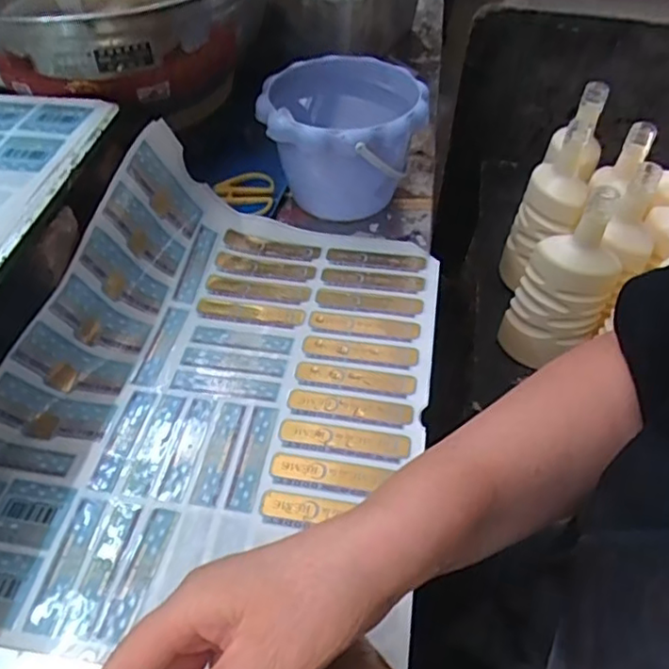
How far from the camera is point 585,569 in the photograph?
256mm

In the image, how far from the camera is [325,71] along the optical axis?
0.63m

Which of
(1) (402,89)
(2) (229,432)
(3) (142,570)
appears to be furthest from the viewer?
(1) (402,89)

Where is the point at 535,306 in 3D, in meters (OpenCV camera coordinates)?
(0.253, -0.035, 0.779)

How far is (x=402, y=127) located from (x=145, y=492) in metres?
0.36

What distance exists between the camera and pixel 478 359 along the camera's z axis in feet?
4.40

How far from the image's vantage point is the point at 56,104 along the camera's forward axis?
1.654 ft

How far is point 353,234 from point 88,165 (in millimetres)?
250

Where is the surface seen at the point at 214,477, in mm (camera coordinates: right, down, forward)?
(-83, 98, 427)

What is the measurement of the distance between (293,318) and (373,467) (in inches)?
6.35

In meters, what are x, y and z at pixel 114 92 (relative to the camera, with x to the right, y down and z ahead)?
(-0.184, -0.202, 0.518)

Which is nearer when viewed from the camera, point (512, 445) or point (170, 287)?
point (512, 445)

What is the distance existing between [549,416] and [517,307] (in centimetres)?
50.9

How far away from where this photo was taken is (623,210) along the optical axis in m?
0.74

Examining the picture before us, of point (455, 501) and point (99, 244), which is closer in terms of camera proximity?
point (455, 501)

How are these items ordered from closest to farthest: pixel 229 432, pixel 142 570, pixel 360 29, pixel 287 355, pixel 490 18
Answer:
pixel 142 570 → pixel 229 432 → pixel 287 355 → pixel 360 29 → pixel 490 18

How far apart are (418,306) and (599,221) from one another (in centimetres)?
28.7

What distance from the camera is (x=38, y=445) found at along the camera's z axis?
0.45 m

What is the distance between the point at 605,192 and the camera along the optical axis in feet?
2.17

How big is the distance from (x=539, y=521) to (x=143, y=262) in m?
0.37

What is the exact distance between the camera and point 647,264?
755 millimetres

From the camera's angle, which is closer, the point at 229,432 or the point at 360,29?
the point at 229,432

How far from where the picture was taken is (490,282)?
4.276ft
